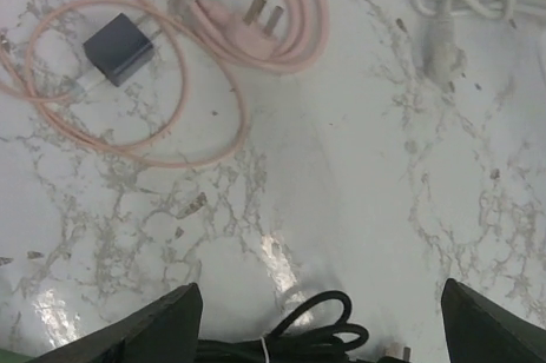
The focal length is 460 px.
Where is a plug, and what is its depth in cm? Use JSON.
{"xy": [254, 40], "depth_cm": 32.3}
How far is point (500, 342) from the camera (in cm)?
10.0
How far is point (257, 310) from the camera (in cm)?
35.6
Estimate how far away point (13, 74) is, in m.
0.293
